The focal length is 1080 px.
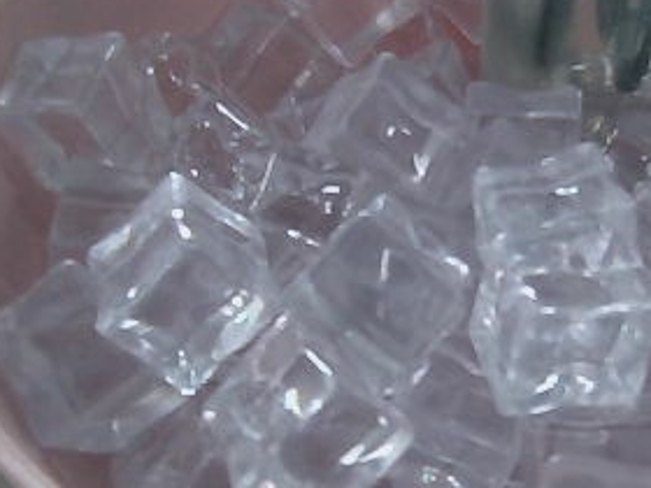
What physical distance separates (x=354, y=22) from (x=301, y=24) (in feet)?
0.041

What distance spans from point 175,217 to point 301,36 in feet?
0.229

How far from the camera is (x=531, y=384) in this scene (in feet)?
0.559

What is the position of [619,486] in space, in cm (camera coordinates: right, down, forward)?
(4.3, 3.6, 15.4)

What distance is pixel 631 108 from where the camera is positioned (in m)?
0.223

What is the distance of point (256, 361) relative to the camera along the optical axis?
178 millimetres

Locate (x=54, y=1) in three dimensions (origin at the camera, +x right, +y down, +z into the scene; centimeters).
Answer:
(-5.3, -4.8, 22.9)

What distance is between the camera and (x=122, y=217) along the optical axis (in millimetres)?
209

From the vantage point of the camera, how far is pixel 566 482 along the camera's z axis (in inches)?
6.19

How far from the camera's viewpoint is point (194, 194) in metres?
0.203

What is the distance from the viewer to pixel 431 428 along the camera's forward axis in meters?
0.169

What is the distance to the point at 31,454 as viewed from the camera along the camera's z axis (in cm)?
15.8

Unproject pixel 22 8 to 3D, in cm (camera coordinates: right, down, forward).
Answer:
(-5.8, -4.5, 22.3)

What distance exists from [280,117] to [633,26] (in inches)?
3.03

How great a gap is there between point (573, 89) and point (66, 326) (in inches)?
4.49

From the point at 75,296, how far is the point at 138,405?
25mm

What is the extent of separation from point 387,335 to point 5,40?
0.095m

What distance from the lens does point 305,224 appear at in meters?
0.208
